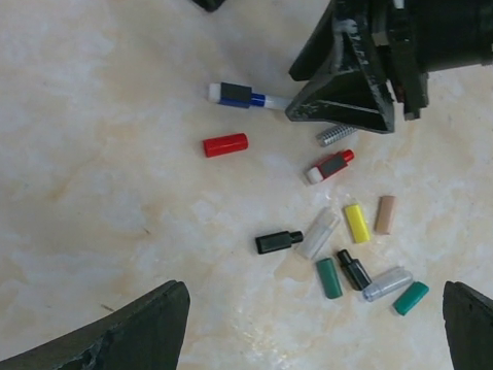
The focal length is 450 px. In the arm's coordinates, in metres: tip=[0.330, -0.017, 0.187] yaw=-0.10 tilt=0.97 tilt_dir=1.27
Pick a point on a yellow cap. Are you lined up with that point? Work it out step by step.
Yellow cap: at (356, 222)
Spot straight below the gripper: (242, 282)
Error right in the picture ≈ 0.089 m
Error up in the picture ≈ 0.047 m
Picture right, in the arm's axes = (cos(yaw), sin(yaw)) = (cos(-0.10), sin(-0.10)) = (0.995, -0.100)
Picture up, in the arm's axes = (-sin(yaw), cos(yaw)) = (0.100, 0.995)
Move = error right × picture right + error up × picture up = 0.089 × (0.995, -0.100) + 0.047 × (0.100, 0.995) = (0.093, 0.038) m
New position = tip + move = (0.330, -0.017) + (0.093, 0.038) = (0.423, 0.021) m
Length of the move = √(0.093² + 0.038²) = 0.100 m
Lined up (within 0.02 m)? 0.100 ≥ 0.02, so no
